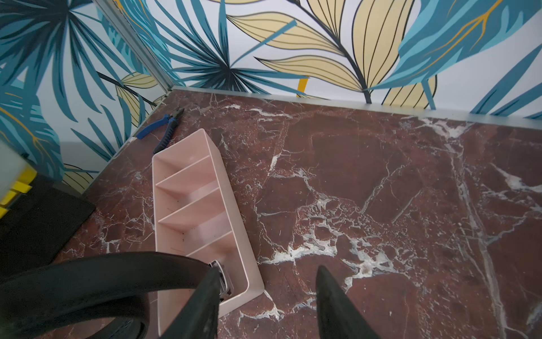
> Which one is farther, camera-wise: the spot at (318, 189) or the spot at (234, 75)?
The spot at (234, 75)
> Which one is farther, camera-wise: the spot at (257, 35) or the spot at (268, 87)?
The spot at (268, 87)
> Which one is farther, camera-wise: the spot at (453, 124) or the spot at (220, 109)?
The spot at (220, 109)
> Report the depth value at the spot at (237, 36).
Approx. 43.4 centimetres
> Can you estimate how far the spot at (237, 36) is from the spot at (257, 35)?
Approx. 5.2 centimetres
